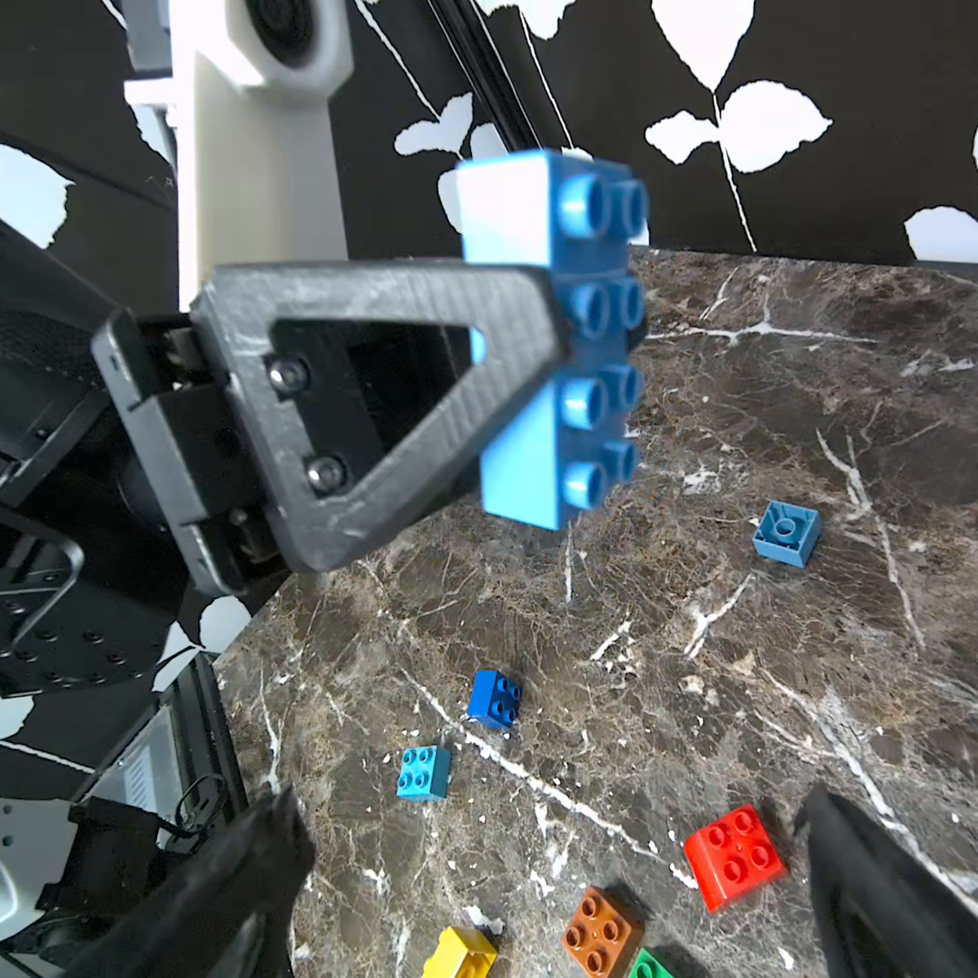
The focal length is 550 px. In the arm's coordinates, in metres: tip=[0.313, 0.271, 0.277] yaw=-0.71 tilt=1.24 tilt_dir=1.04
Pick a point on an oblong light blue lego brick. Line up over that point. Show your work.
Oblong light blue lego brick: pixel (526, 459)
Where the gripper would land: (803, 957)
Error right in the picture: about 0.009 m, ignoring height (the point only appears left of the landing spot because of the viewpoint)
Error up in the picture: about 0.054 m
Picture right, in the arm's axes = (cos(yaw), sin(yaw)) = (cos(-0.71), sin(-0.71)) = (0.758, -0.652)
Picture up, in the arm's axes = (-sin(yaw), cos(yaw)) = (0.652, 0.758)
Move = error right * picture right + error up * picture up = 0.009 * (0.758, -0.652) + 0.054 * (0.652, 0.758) = (0.042, 0.035) m
Target = tip + move = (0.313, 0.271) + (0.042, 0.035) = (0.355, 0.306) m
Distance to move = sqrt(0.042^2 + 0.035^2) = 0.055 m
Lined up to begin with (within 0.02 m)? 0.055 >= 0.02, so no
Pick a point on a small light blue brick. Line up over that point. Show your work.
Small light blue brick: pixel (786, 531)
Where the gripper would land: (803, 957)
Error right in the picture: about 0.056 m, ignoring height (the point only appears left of the landing spot because of the viewpoint)
Error up in the picture: about 0.211 m
Picture right, in the arm's axes = (cos(yaw), sin(yaw)) = (cos(-0.71), sin(-0.71)) = (0.758, -0.652)
Picture up, in the arm's axes = (-sin(yaw), cos(yaw)) = (0.652, 0.758)
Move = error right * picture right + error up * picture up = 0.056 * (0.758, -0.652) + 0.211 * (0.652, 0.758) = (0.180, 0.123) m
Target = tip + move = (0.313, 0.271) + (0.180, 0.123) = (0.493, 0.394) m
Distance to move = sqrt(0.180^2 + 0.123^2) = 0.218 m
Lined up to begin with (within 0.02 m)? 0.218 >= 0.02, so no
